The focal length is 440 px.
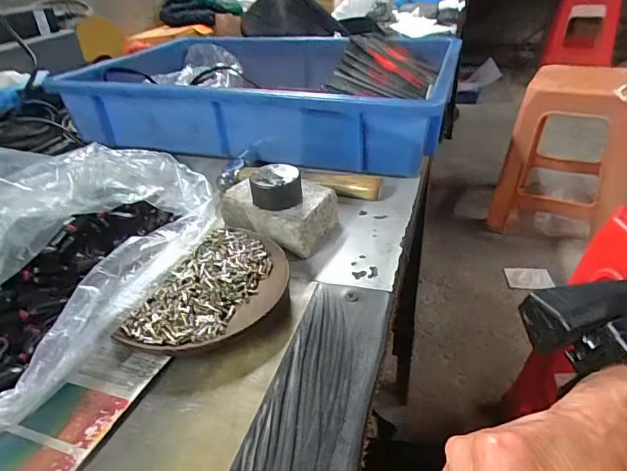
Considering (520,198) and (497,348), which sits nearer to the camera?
(497,348)

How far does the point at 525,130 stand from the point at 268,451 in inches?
53.81

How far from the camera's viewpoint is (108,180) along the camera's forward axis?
308mm

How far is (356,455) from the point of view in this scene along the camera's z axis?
0.187 m

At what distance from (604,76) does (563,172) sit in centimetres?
44.7

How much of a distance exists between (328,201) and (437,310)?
37.66 inches

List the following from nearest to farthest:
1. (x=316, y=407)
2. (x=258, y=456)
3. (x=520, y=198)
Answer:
(x=258, y=456)
(x=316, y=407)
(x=520, y=198)

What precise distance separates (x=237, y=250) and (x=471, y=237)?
4.437 feet

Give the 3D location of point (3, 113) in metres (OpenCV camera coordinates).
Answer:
(-0.353, -0.139, 0.501)

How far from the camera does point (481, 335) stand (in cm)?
111.8

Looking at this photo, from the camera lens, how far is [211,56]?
0.668m

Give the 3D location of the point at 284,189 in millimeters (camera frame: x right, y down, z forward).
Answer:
(-21, -33, 317)

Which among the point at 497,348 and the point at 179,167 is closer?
the point at 179,167

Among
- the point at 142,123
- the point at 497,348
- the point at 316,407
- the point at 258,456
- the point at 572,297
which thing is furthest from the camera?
the point at 497,348

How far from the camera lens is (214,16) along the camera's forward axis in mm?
891

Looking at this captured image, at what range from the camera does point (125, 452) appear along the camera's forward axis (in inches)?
7.82

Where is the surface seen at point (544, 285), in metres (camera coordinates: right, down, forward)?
(0.684, 0.149, 1.298)

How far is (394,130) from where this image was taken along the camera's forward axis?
388 mm

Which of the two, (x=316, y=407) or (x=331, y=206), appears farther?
(x=331, y=206)

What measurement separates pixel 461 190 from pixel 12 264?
6.383 feet

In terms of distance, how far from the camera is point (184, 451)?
0.654ft

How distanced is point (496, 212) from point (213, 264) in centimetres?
140.6

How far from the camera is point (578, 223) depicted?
145.6 centimetres
